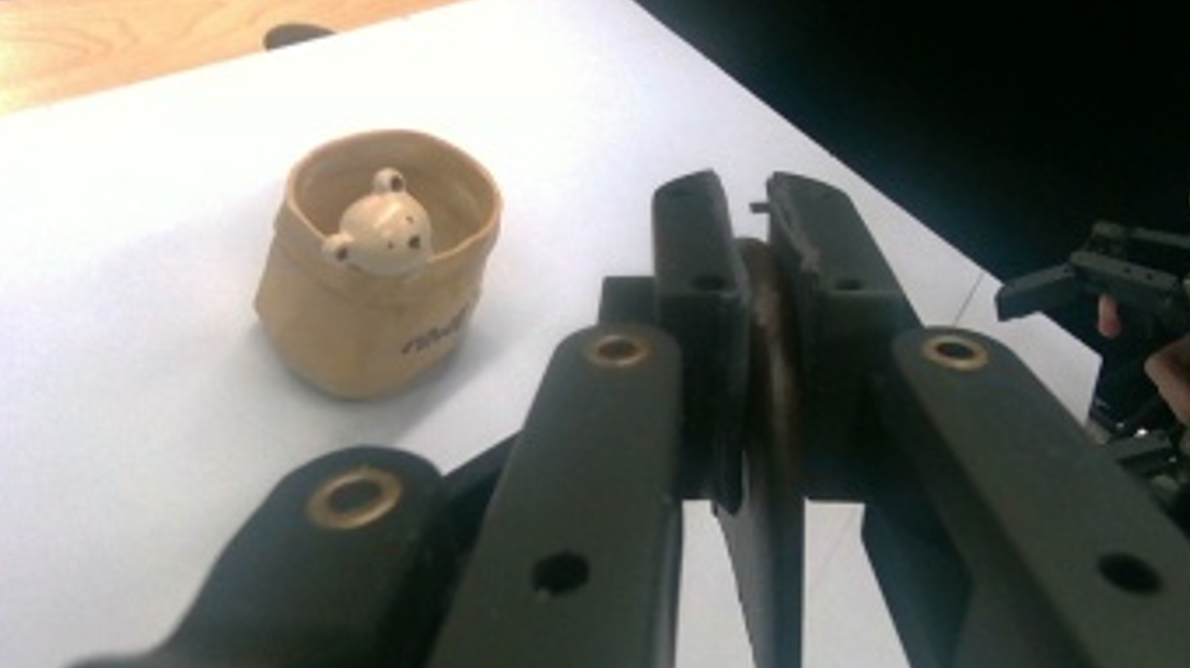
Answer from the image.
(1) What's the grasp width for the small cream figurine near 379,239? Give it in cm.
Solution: The real width of the small cream figurine near 379,239 is roughly 2.9 centimetres.
